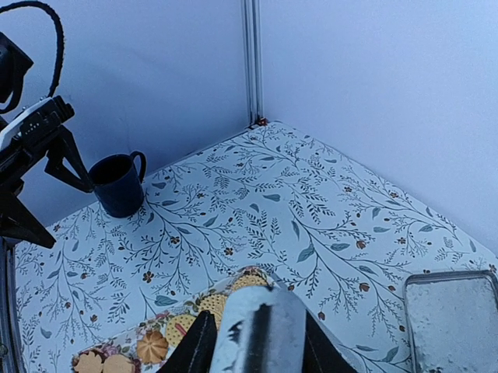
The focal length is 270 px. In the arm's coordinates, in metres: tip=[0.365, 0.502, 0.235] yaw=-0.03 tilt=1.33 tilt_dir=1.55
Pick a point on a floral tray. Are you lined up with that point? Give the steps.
Floral tray: pixel (123, 343)
Going straight down, the gripper lands at: (253, 320)
Offset right in the picture ≈ -0.177 m
Offset up in the picture ≈ 0.046 m, ignoring height (the point only appears below the landing spot because of the viewpoint)
Picture right, in the arm's axes = (cos(yaw), sin(yaw)) = (cos(-0.03), sin(-0.03)) = (1.000, -0.030)
Picture up, in the arm's axes = (-sin(yaw), cos(yaw)) = (0.030, 1.000)
Move = offset right × picture right + offset up × picture up = -0.177 × (1.000, -0.030) + 0.046 × (0.030, 1.000) = (-0.176, 0.051) m
Target = tip + move = (0.365, 0.502) + (-0.176, 0.051) = (0.189, 0.553) m
Length of the move = √((-0.176)² + 0.051²) = 0.183 m
Lined up (within 0.02 m)? 0.183 ≥ 0.02, so no
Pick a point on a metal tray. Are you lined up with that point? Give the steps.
Metal tray: pixel (457, 275)
Going straight down, the gripper lands at: (253, 320)
Offset right in the picture ≈ 0.303 m
Offset up in the picture ≈ 0.106 m
Picture right, in the arm's axes = (cos(yaw), sin(yaw)) = (cos(-0.03), sin(-0.03)) = (1.000, -0.030)
Picture up, in the arm's axes = (-sin(yaw), cos(yaw)) = (0.030, 1.000)
Move = offset right × picture right + offset up × picture up = 0.303 × (1.000, -0.030) + 0.106 × (0.030, 1.000) = (0.306, 0.097) m
Target = tip + move = (0.365, 0.502) + (0.306, 0.097) = (0.671, 0.599) m
Length of the move = √(0.306² + 0.097²) = 0.321 m
Lined up (within 0.02 m)? 0.321 ≥ 0.02, so no
